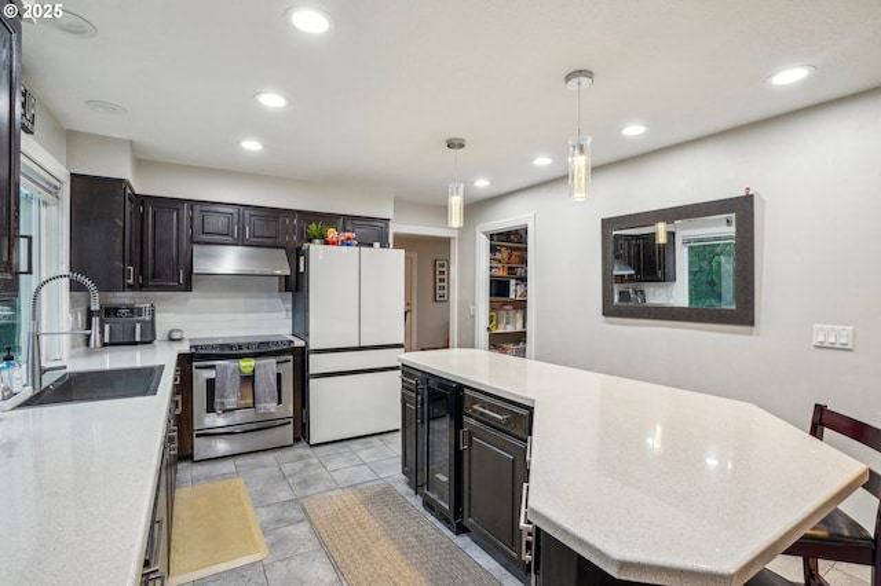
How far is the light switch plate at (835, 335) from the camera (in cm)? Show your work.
Edge pixels: (812, 336), (854, 338)
Real size: about 22.9 cm
Apparent size = sqrt((854 - 812)^2 + (338 - 336)^2) = 42 px
Focal length: about 450 px
Depth = focal length * real size / apparent size = 450 * 22.9 / 42 = 245.4 cm
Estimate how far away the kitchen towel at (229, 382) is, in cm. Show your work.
Edge pixels: (227, 360), (227, 410)
Real size: about 40.3 cm
Apparent size = 410 - 360 = 50 px
Depth = focal length * real size / apparent size = 450 * 40.3 / 50 = 362.7 cm
